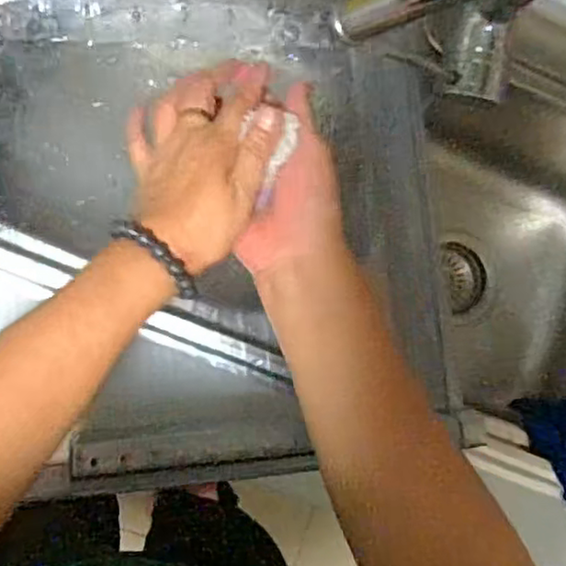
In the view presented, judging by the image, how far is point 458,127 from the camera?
2.628 ft

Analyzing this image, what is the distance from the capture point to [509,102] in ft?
2.551

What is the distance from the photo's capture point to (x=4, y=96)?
512 mm

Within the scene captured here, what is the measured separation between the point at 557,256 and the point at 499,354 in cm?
13.4

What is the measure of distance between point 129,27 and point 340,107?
0.197m

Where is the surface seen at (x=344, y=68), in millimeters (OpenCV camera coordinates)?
(54, -195, 585)

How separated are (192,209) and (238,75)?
0.113 metres

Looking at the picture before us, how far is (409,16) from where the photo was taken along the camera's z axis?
1.148 ft

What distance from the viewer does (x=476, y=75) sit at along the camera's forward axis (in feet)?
1.747

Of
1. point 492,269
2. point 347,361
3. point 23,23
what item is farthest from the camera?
point 492,269

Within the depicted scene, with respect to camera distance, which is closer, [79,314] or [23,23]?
[79,314]

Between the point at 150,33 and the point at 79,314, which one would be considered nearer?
the point at 79,314

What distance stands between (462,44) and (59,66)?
1.095 feet

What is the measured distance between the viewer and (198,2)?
54.9cm

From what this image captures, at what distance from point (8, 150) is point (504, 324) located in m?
0.582

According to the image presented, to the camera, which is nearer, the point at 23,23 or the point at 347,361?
the point at 347,361

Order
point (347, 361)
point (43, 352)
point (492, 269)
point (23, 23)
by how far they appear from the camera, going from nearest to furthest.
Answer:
1. point (43, 352)
2. point (347, 361)
3. point (23, 23)
4. point (492, 269)

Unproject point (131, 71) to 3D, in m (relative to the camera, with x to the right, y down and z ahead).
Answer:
(-0.129, -0.179, 0.535)

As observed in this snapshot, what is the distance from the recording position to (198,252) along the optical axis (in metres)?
0.377

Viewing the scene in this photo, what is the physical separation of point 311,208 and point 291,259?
0.034 meters

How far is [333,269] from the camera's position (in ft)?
1.261

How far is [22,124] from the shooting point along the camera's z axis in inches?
20.26

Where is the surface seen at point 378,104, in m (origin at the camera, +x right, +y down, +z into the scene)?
(0.084, -0.161, 0.580)
